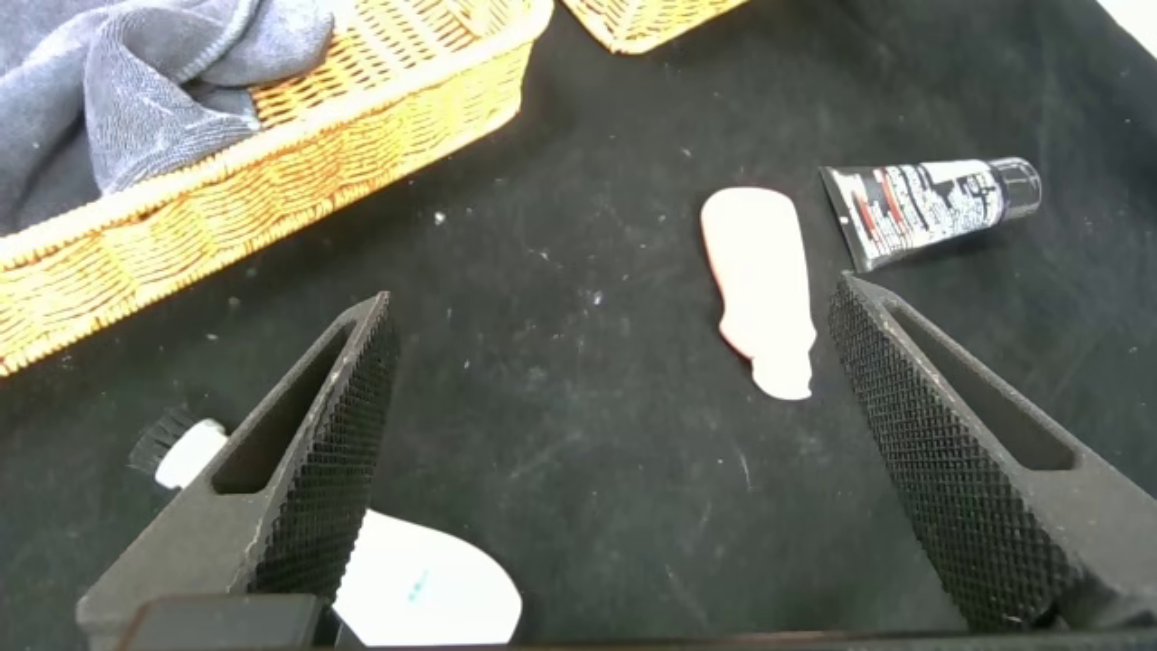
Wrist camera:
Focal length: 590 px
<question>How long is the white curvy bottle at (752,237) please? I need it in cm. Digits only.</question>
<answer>11.5</answer>
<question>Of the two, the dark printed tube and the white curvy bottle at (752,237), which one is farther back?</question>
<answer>dark printed tube</answer>
